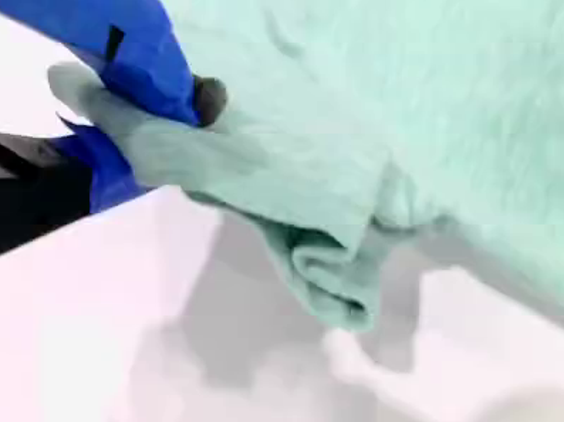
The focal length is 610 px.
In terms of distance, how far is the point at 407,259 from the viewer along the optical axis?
134mm

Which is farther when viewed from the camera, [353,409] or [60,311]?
[60,311]

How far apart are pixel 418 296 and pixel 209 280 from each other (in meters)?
0.057

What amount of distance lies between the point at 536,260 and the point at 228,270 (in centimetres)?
7.4

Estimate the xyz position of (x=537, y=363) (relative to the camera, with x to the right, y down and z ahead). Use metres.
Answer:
(0.047, 0.031, 0.122)

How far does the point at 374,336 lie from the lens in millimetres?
139

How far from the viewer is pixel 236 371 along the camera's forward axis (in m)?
0.158

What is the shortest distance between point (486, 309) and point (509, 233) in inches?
0.68

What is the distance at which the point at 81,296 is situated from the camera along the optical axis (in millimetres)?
192

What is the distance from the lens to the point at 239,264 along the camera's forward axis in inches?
6.26

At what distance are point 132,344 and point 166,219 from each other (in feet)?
0.135

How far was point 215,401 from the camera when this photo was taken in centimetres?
16.2

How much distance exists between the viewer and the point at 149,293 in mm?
176

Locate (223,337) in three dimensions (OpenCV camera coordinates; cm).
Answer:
(-1.5, 3.6, 16.1)

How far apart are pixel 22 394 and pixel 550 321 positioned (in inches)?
6.51

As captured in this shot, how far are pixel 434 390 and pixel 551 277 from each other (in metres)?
0.035

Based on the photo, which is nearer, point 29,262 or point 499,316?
point 499,316

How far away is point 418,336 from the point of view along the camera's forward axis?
0.438 feet

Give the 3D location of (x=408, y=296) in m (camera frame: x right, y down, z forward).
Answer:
(0.027, 0.020, 0.135)

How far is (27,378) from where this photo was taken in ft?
0.670
